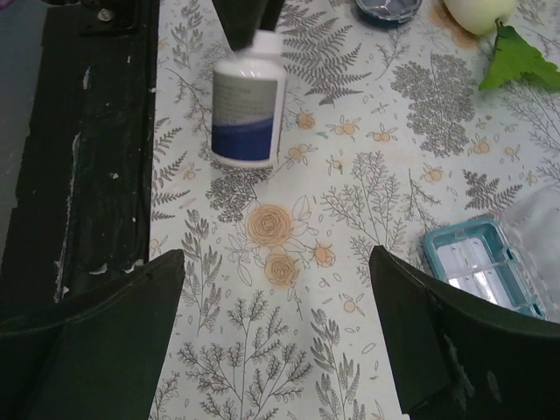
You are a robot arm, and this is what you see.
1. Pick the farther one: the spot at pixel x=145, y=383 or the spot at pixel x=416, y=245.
the spot at pixel x=416, y=245
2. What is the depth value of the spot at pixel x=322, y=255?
roughly 298 mm
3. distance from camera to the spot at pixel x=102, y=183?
roughly 331 mm
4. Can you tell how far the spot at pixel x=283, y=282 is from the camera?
roughly 291 mm
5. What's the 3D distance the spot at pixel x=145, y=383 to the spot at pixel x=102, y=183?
roughly 271 mm
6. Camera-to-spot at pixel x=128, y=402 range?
roughly 96 mm
